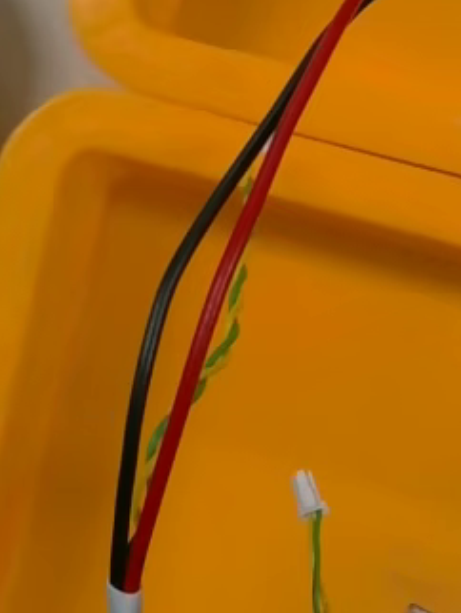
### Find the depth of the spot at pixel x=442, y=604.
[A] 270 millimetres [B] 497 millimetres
[A]

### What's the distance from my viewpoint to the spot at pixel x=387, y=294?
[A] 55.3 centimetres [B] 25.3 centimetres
[B]

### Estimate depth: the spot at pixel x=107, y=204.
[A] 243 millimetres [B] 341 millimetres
[A]

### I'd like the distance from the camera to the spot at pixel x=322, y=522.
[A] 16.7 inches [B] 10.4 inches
[B]

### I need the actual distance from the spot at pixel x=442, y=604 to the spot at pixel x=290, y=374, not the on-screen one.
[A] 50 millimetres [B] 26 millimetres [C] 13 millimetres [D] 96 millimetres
[D]

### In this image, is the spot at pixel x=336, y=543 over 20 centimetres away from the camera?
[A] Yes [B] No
[A]

